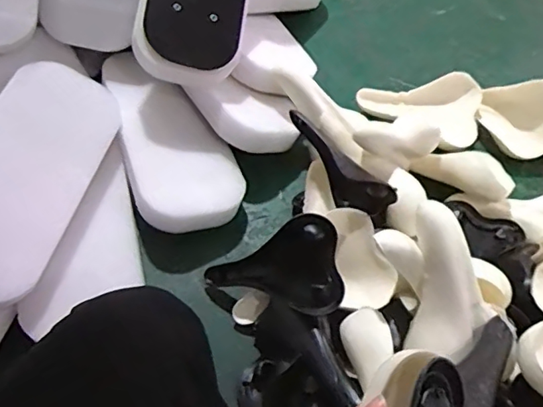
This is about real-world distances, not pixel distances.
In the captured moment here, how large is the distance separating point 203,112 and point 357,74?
418mm

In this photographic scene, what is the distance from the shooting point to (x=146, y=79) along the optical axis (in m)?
1.05

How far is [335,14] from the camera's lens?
4.349ft

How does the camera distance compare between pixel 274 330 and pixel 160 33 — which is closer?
pixel 274 330

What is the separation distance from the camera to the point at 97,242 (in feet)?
2.91

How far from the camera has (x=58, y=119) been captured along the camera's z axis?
2.814ft

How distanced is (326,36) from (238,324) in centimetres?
76.7

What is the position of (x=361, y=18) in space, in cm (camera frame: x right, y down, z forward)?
(22.5, -46.3, 131.4)

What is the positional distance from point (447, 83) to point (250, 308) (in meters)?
0.64

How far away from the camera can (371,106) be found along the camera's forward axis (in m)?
1.13

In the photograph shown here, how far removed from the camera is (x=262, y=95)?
39.24 inches

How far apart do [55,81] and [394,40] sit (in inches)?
31.26

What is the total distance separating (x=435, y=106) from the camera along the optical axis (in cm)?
111.3

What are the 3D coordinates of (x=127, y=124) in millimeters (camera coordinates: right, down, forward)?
(-266, -145, 944)

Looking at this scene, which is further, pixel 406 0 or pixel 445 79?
pixel 406 0

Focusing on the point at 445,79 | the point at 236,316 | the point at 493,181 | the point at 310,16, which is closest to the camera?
the point at 236,316

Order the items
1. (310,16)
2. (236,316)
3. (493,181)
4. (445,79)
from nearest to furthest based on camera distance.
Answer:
(236,316) < (493,181) < (445,79) < (310,16)

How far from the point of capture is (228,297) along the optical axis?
0.88 m

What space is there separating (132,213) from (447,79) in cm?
70.7

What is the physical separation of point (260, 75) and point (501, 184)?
0.48 meters

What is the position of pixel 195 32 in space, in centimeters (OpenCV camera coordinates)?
(-13.7, -30.9, 92.9)

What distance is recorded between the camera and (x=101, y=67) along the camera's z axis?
1.04 m

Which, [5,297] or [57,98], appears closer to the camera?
[5,297]
